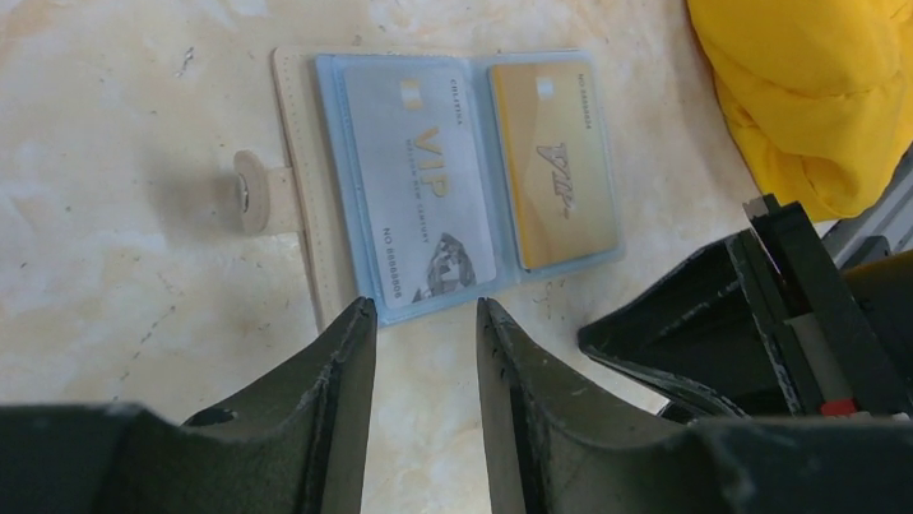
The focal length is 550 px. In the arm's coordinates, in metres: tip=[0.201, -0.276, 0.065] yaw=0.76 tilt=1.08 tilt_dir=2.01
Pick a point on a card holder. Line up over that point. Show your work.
Card holder: at (469, 138)
Where the gripper would land: (344, 312)
Offset right in the image ~ 0.047 m
Offset up in the image ~ 0.068 m
Image right, in the arm's axes = (cos(yaw), sin(yaw)) = (cos(0.76), sin(0.76)) = (0.725, 0.689)
Image up, in the arm's axes = (-sin(yaw), cos(yaw)) = (-0.689, 0.725)
Move = offset right * image right + offset up * image up = 0.047 * (0.725, 0.689) + 0.068 * (-0.689, 0.725) = (-0.013, 0.082) m
Target = tip + move = (0.201, -0.276) + (-0.013, 0.082) = (0.188, -0.194) m
Length of the move = sqrt((-0.013)**2 + 0.082**2) = 0.083 m
Lined up before the move (within 0.02 m)? 0.083 >= 0.02, so no
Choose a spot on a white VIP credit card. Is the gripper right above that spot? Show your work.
White VIP credit card: at (409, 112)
Where the gripper would land: (344, 312)
Offset right in the image ~ 0.019 m
Offset up in the image ~ 0.072 m
Image right, in the arm's axes = (cos(yaw), sin(yaw)) = (cos(0.76), sin(0.76)) = (0.725, 0.689)
Image up, in the arm's axes = (-sin(yaw), cos(yaw)) = (-0.689, 0.725)
Move = offset right * image right + offset up * image up = 0.019 * (0.725, 0.689) + 0.072 * (-0.689, 0.725) = (-0.036, 0.065) m
Target = tip + move = (0.201, -0.276) + (-0.036, 0.065) = (0.165, -0.211) m
Length of the move = sqrt((-0.036)**2 + 0.065**2) = 0.074 m
Lined up (within 0.02 m)? 0.074 >= 0.02, so no
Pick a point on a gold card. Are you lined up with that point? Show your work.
Gold card: at (545, 91)
Where the gripper would land: (344, 312)
Offset right in the image ~ 0.083 m
Offset up in the image ~ 0.093 m
Image right, in the arm's axes = (cos(yaw), sin(yaw)) = (cos(0.76), sin(0.76)) = (0.725, 0.689)
Image up, in the arm's axes = (-sin(yaw), cos(yaw)) = (-0.689, 0.725)
Move = offset right * image right + offset up * image up = 0.083 * (0.725, 0.689) + 0.093 * (-0.689, 0.725) = (-0.004, 0.125) m
Target = tip + move = (0.201, -0.276) + (-0.004, 0.125) = (0.197, -0.151) m
Length of the move = sqrt((-0.004)**2 + 0.125**2) = 0.125 m
Lined up (within 0.02 m)? 0.125 >= 0.02, so no
